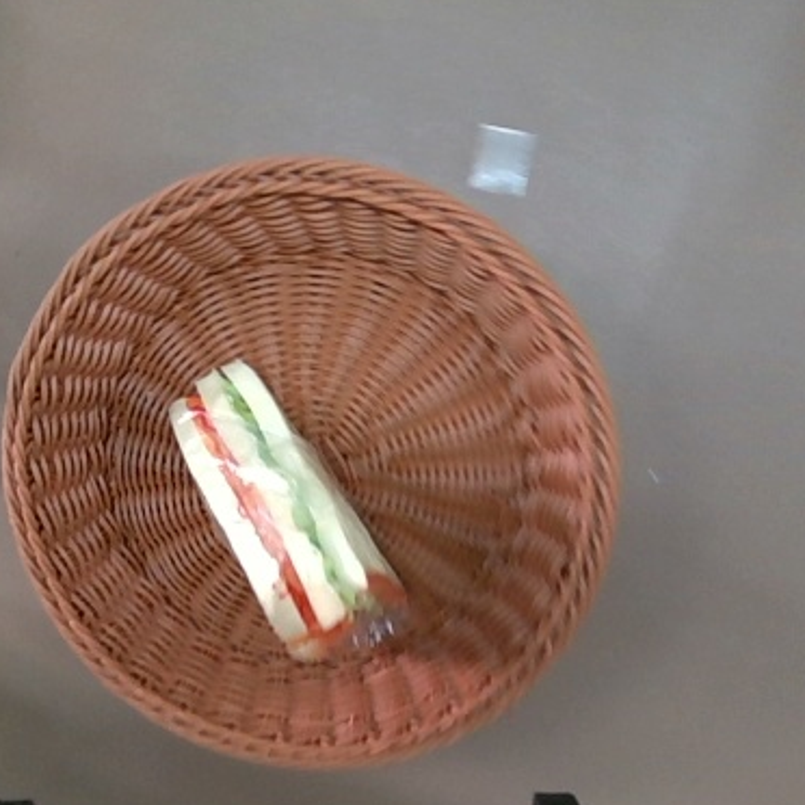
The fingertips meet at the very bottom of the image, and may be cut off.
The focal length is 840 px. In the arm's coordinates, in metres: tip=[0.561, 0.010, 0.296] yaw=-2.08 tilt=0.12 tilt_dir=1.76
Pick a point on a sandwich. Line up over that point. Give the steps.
Sandwich: pixel (286, 513)
Spot straight below the gripper: (365, 470)
Offset right in the picture ~ -0.028 m
Offset up in the picture ~ -0.001 m
Picture right, in the arm's axes = (cos(yaw), sin(yaw)) = (cos(-2.08), sin(-2.08)) = (-0.487, -0.873)
Picture up, in the arm's axes = (-sin(yaw), cos(yaw)) = (0.873, -0.487)
Move = offset right * picture right + offset up * picture up = -0.028 * (-0.487, -0.873) + (-0.001) * (0.873, -0.487) = (0.013, 0.025) m
Target = tip + move = (0.561, 0.010) + (0.013, 0.025) = (0.574, 0.035) m
Length of the move = sqrt(0.013**2 + 0.025**2) = 0.028 m
Lined up already (within 0.02 m)? 0.028 >= 0.02, so no
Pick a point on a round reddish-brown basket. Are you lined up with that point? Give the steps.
Round reddish-brown basket: pixel (509, 360)
Spot straight below the gripper: (365, 470)
Offset right in the picture ~ 0.070 m
Offset up in the picture ~ 0.056 m
Picture right, in the arm's axes = (cos(yaw), sin(yaw)) = (cos(-2.08), sin(-2.08)) = (-0.487, -0.873)
Picture up, in the arm's axes = (-sin(yaw), cos(yaw)) = (0.873, -0.487)
Move = offset right * picture right + offset up * picture up = 0.070 * (-0.487, -0.873) + 0.056 * (0.873, -0.487) = (0.015, -0.088) m
Target = tip + move = (0.561, 0.010) + (0.015, -0.088) = (0.576, -0.078) m
Length of the move = sqrt(0.015**2 + (-0.088)**2) = 0.089 m
Lined up (within 0.02 m)? 0.089 >= 0.02, so no
